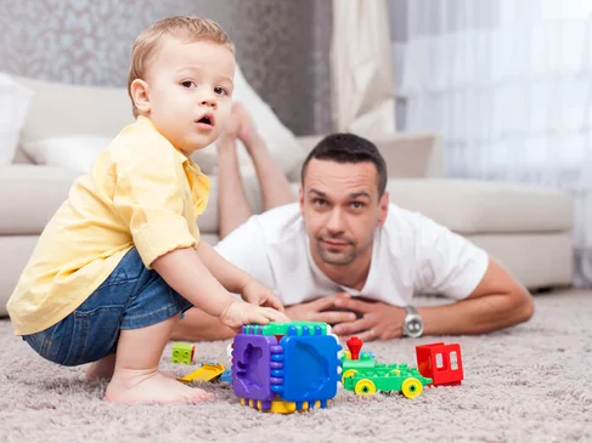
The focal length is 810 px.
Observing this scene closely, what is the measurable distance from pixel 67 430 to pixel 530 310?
134 cm

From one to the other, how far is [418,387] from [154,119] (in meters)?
0.57

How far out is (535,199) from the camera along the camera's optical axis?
3.00 m

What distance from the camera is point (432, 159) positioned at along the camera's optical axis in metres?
3.29

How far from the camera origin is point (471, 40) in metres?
3.67

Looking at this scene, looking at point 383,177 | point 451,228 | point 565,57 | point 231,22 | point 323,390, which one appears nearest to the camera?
point 323,390

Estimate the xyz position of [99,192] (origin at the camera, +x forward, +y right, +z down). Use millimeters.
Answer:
(1181, -290, -43)

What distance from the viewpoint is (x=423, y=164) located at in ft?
10.7

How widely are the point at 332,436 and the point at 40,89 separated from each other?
2.41 m

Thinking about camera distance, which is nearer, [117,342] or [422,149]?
[117,342]

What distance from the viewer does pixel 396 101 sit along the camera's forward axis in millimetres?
4055

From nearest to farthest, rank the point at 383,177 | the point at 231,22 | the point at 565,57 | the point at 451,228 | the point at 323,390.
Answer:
the point at 323,390
the point at 383,177
the point at 451,228
the point at 565,57
the point at 231,22

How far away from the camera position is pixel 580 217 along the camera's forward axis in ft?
11.2

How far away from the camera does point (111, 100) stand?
3155 millimetres

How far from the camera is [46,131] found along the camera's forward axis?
113 inches

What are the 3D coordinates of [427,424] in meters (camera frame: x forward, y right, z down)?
(1.05, 0.17, 0.26)

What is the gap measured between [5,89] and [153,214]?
1761mm

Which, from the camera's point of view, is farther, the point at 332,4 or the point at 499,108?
the point at 332,4

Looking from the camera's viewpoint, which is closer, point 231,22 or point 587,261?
point 587,261

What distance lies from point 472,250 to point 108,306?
3.49 ft

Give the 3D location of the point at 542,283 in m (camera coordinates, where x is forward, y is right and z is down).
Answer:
(3.06, 0.92, 0.23)

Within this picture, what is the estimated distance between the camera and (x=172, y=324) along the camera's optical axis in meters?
1.19

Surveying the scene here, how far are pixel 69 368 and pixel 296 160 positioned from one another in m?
1.85
